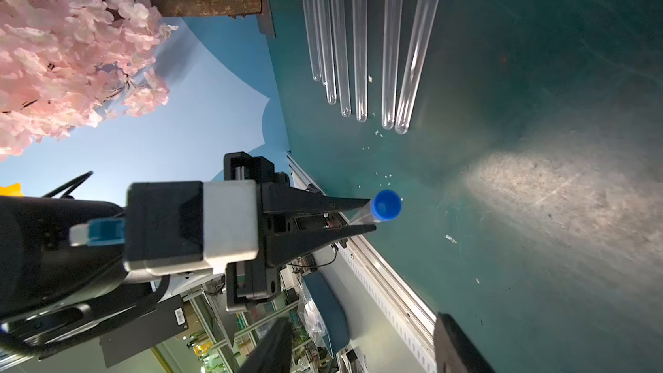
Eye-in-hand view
Straight-line range from the fingertips to the stopper at (385,207): 93 mm.
